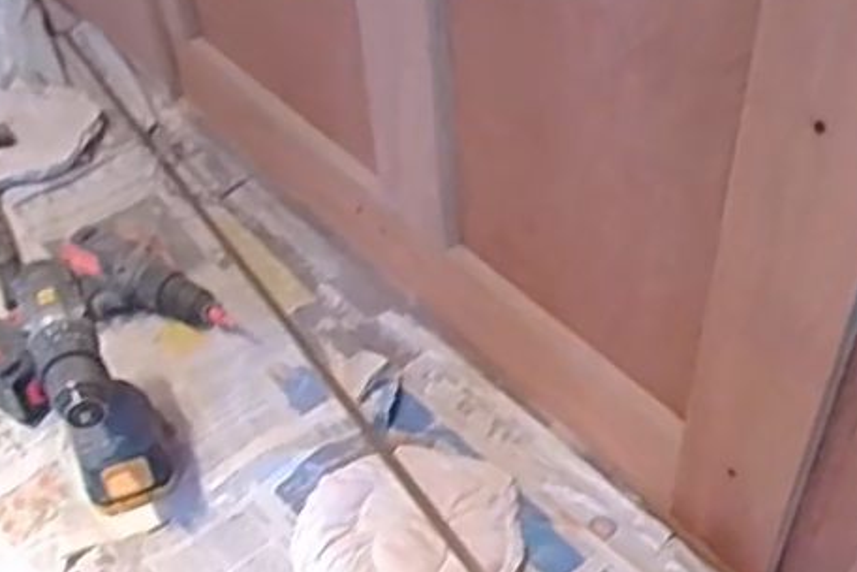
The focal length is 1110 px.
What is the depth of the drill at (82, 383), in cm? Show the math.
Edges: (33, 261), (145, 503)
Actual span ~ 23.2 cm
Span in pixels = sqrt((145 - 33)**2 + (503 - 261)**2) = 267 px
Distance from the camera = focal length * actual span / span in pixels = 1110 * 23.2 / 267 = 96.4 cm
